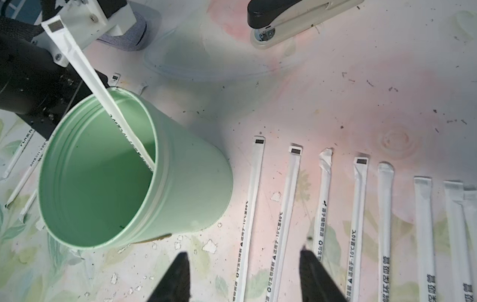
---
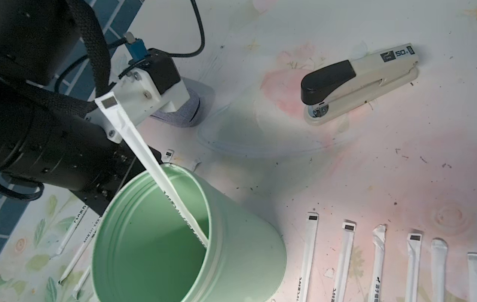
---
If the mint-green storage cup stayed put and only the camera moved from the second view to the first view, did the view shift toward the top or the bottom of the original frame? the bottom
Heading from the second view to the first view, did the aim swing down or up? down
